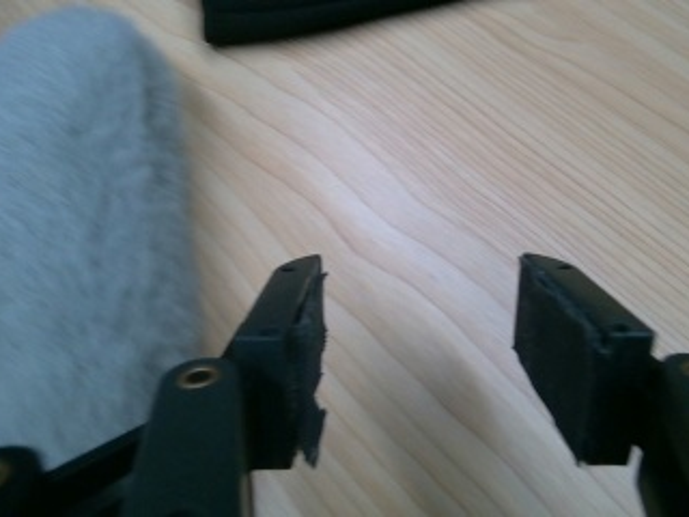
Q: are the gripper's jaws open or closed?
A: the jaws are open with a gap between them.
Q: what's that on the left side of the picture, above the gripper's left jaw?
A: it's a soft, fuzzy grey item with a rounded end.
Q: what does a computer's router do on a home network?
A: it passes data between the devices at home and the internet.
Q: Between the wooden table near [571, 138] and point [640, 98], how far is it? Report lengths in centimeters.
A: Straight line: 4 cm.
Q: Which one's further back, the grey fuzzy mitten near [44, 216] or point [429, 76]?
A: Point [429, 76] lies farther out.
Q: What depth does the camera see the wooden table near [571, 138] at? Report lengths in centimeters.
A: Roughly 16 cm from the viewpoint.
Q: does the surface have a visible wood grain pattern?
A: yes, you can see wood grain lines running across it.
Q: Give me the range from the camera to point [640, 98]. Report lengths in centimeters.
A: Close to 16 cm.
